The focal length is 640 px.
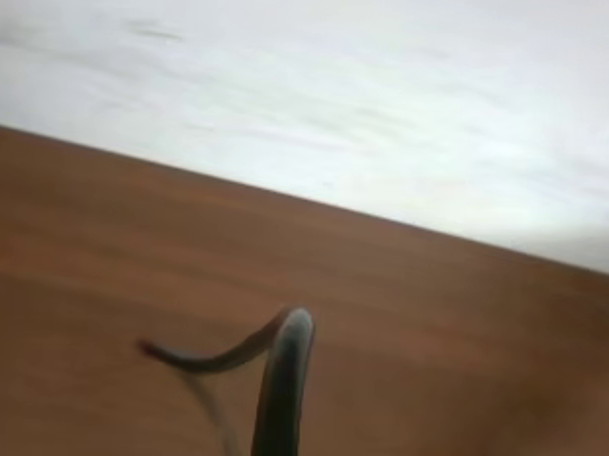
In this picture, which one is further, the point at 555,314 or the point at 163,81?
the point at 555,314

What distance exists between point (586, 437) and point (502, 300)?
6.11 inches

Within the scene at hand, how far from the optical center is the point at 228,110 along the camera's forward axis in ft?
1.84

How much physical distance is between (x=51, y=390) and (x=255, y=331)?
0.18 m

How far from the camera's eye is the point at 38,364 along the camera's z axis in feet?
1.70

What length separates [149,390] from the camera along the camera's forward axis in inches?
20.91

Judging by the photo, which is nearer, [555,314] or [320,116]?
[320,116]

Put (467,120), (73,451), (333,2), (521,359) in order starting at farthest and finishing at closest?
(521,359)
(467,120)
(73,451)
(333,2)

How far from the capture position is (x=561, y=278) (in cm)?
70.0

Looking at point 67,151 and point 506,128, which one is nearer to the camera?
point 506,128

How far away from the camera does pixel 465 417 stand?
1.945ft

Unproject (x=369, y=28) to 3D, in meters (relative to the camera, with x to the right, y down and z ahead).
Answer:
(0.046, -0.142, 0.469)

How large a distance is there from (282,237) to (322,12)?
24.1 centimetres

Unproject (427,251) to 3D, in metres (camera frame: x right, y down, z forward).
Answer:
(0.129, 0.026, 0.672)

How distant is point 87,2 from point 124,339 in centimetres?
27.4

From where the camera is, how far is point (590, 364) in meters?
0.66

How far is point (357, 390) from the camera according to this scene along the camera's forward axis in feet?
1.90

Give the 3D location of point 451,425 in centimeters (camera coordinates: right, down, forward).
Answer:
(13.7, 18.5, 58.6)

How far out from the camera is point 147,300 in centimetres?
57.0

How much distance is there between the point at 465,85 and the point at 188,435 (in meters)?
0.36

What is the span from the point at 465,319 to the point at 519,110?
22.4 cm

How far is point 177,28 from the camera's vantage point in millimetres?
490

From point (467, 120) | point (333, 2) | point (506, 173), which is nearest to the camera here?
point (333, 2)
